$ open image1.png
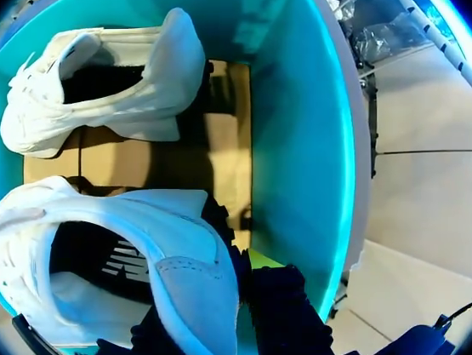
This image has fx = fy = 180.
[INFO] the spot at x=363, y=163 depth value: 25.7 centimeters
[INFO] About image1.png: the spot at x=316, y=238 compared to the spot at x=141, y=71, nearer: The spot at x=316, y=238
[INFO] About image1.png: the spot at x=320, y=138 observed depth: 8.9 centimeters
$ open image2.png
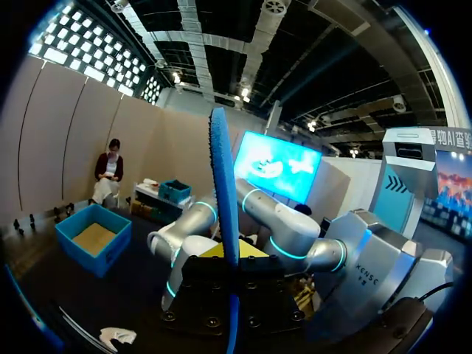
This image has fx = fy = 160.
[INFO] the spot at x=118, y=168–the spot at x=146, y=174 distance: 66.2 centimeters
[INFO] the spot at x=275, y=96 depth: 549.9 centimeters
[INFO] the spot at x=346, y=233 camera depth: 43.3 centimeters
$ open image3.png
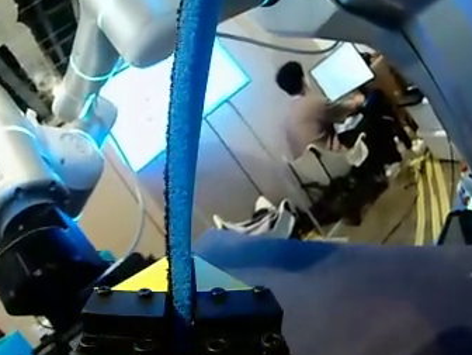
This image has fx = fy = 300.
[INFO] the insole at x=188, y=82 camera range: 6.9 centimeters
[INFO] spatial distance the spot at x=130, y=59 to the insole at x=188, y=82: 34.0 centimeters
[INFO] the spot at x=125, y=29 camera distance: 33.3 centimeters
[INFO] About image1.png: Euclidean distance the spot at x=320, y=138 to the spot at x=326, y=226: 4.7 centimeters
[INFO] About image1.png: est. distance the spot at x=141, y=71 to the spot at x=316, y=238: 19.4 centimeters
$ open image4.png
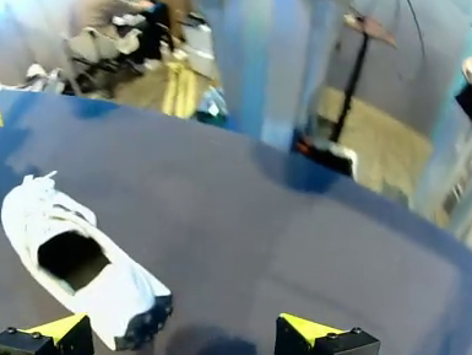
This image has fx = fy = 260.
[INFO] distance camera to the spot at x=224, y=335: 23.3 centimeters
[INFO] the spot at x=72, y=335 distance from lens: 6.8 centimeters
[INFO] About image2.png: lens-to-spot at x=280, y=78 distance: 429.7 centimeters
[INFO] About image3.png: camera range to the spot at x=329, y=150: 190.5 centimeters
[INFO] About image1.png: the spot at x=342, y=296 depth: 117.1 centimeters
